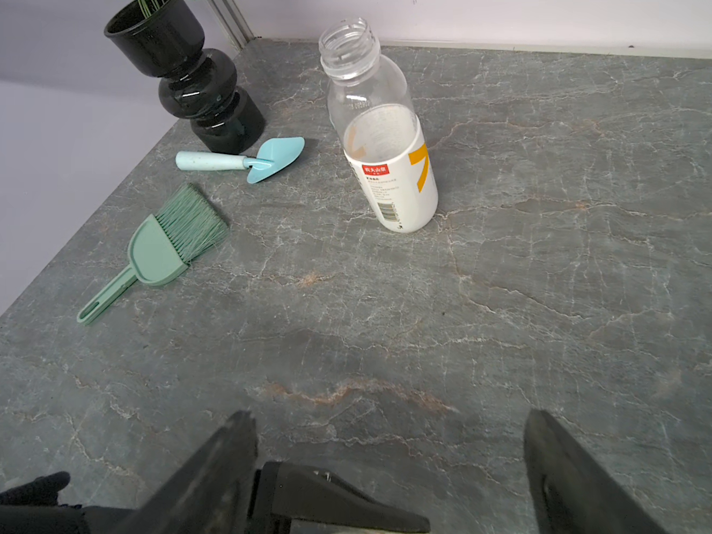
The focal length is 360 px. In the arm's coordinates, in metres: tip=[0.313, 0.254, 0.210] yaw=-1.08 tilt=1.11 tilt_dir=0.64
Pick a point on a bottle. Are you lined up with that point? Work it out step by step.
Bottle: pixel (375, 121)
Going straight down, the gripper lands at: (471, 482)
Gap right in the picture: about -0.029 m
Gap up in the picture: about 0.200 m
Picture right, in the arm's axes = (cos(yaw), sin(yaw)) = (cos(-1.08), sin(-1.08)) = (0.471, -0.882)
Picture up, in the arm's axes = (-sin(yaw), cos(yaw)) = (0.882, 0.471)
Move = gap right * picture right + gap up * picture up = -0.029 * (0.471, -0.882) + 0.200 * (0.882, 0.471) = (0.163, 0.120) m
New position = tip + move = (0.313, 0.254) + (0.163, 0.120) = (0.476, 0.374) m
Length of the move = sqrt(0.163^2 + 0.120^2) = 0.202 m
Lined up (within 0.02 m)? 0.202 >= 0.02, so no
